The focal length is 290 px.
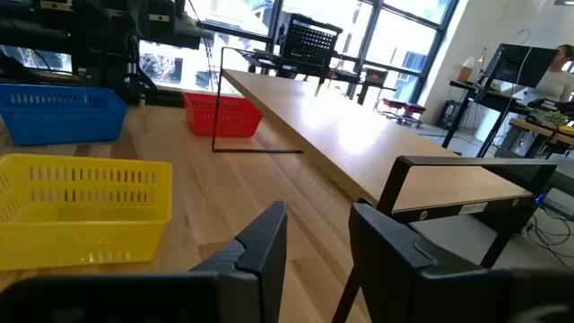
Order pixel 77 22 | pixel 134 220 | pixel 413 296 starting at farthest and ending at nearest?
pixel 77 22
pixel 134 220
pixel 413 296

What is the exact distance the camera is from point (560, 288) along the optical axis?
3.4cm

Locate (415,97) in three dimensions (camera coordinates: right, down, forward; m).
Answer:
(1.743, -0.900, 4.000)

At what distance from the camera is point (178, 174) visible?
0.439 meters

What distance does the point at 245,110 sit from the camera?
60.0 centimetres

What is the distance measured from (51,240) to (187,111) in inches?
15.81

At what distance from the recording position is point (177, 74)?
2549 millimetres

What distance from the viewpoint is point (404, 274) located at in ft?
0.212

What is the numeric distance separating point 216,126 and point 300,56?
210.9 cm

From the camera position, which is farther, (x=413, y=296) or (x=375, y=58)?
(x=375, y=58)

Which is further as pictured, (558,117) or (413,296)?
(558,117)

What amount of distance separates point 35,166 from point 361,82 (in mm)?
2963

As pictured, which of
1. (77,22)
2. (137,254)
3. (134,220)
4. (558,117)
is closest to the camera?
(137,254)

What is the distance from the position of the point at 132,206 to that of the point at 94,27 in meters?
0.318

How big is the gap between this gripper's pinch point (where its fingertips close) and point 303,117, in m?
0.231

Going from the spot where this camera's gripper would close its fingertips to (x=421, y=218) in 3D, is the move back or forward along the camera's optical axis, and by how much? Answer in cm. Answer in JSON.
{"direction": "forward", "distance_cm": 9.5}

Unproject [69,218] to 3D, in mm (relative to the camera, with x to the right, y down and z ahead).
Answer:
(-235, 60, 305)

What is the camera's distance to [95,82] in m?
0.606

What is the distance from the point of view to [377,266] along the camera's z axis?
3.11 inches

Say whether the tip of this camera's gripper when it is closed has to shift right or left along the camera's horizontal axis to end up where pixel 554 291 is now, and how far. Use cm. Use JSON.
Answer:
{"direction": "right", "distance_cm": 2.1}

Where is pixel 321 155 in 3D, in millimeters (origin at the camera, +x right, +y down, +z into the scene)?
(26, -5, 241)

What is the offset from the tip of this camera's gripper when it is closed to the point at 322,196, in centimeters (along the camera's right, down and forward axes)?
(4.4, 4.0, 37.8)

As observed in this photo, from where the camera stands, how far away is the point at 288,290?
0.976ft

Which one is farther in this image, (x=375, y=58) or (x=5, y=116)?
(x=375, y=58)

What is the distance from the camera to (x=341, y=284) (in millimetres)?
320

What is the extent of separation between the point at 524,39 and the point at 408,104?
4.917 feet

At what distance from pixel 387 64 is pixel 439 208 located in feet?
12.677
